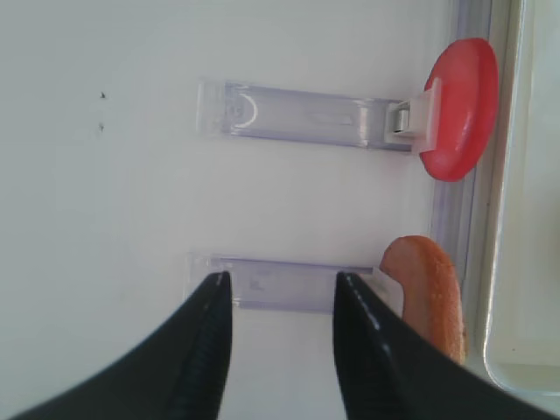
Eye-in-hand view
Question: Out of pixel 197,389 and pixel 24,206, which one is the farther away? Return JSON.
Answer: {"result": "pixel 24,206"}

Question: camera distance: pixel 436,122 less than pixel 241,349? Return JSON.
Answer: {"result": true}

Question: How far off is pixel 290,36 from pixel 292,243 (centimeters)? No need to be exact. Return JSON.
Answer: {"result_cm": 14}

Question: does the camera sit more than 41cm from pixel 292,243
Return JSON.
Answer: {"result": false}

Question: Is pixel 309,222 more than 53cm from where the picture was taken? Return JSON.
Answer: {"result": false}

